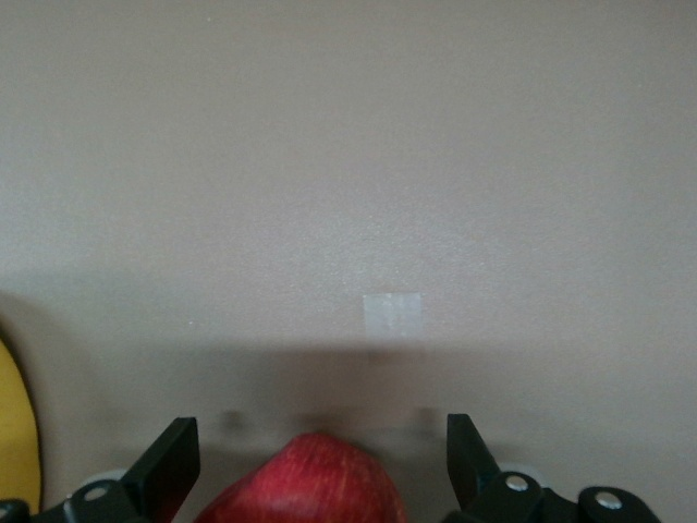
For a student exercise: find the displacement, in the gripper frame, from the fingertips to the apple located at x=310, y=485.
Left by 0 centimetres, down by 0 centimetres and back by 3 centimetres

